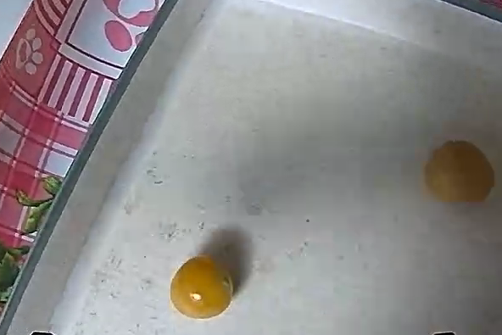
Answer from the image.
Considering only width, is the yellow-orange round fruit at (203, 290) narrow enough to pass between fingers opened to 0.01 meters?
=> no
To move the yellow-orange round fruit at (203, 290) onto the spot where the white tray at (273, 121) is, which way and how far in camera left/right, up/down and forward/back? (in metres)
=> 0.026 meters to the right, 0.064 meters up and 0.038 meters forward
